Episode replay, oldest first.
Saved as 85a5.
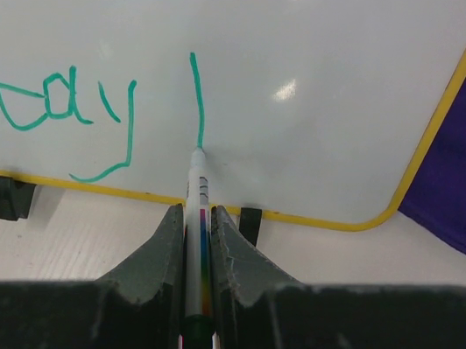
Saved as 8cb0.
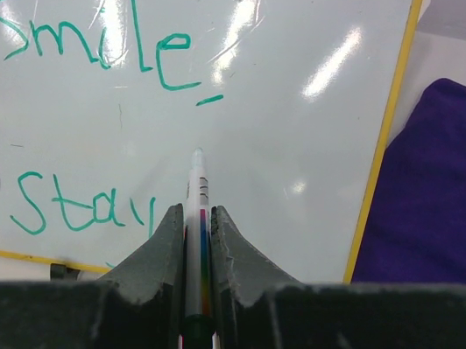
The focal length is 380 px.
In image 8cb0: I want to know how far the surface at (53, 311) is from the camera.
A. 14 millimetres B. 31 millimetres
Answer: B.
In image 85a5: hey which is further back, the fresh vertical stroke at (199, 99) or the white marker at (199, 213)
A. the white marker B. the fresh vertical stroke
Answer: B.
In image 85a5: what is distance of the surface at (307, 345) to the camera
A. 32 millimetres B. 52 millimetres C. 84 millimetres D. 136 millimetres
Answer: A.
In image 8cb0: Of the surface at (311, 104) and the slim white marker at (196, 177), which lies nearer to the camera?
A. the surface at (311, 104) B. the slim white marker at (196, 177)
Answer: B.
